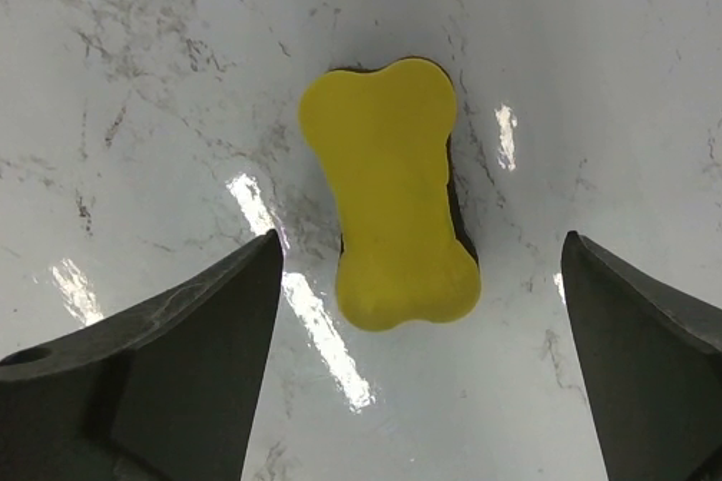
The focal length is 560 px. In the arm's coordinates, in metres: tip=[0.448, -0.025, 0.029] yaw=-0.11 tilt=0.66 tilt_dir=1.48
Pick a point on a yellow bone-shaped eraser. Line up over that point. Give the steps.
Yellow bone-shaped eraser: pixel (388, 191)
Going straight down, the gripper lands at: (419, 248)
Error right in the picture ≈ -0.008 m
Error up in the picture ≈ 0.015 m
Picture right, in the arm's axes = (cos(yaw), sin(yaw)) = (cos(-0.11), sin(-0.11)) = (0.994, -0.110)
Picture up, in the arm's axes = (-sin(yaw), cos(yaw)) = (0.110, 0.994)
Move = error right · picture right + error up · picture up = -0.008 · (0.994, -0.110) + 0.015 · (0.110, 0.994) = (-0.006, 0.016) m
Goal = tip + move = (0.448, -0.025) + (-0.006, 0.016) = (0.442, -0.009) m
Distance to move = √((-0.006)² + 0.016²) = 0.017 m
Already lined up (within 0.02 m)? 0.017 < 0.02, so yes
